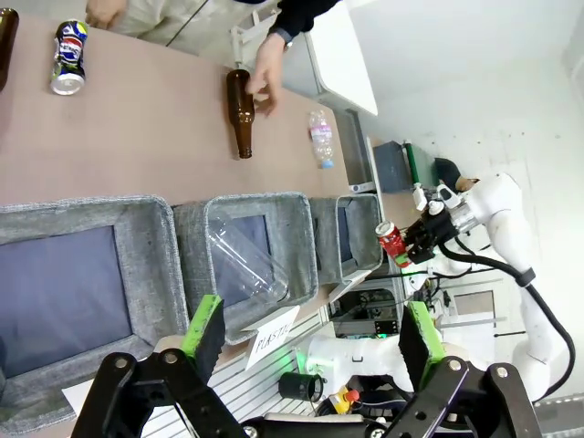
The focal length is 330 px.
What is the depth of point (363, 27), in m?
2.21
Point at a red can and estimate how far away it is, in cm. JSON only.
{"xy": [388, 233], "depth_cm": 77.1}
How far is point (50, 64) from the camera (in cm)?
35.5
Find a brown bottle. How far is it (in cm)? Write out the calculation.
Pixel: (240, 102)
Opposite edges: (229, 114), (254, 113)
Size in the image = sqrt((254 - 229)**2 + (114 - 113)**2) = 25 px
Real size ~ 5.1 cm
Depth = focal length * real size / size in the image = 330 * 5.1 / 25 = 67.3 cm
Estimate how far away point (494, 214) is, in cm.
66.5
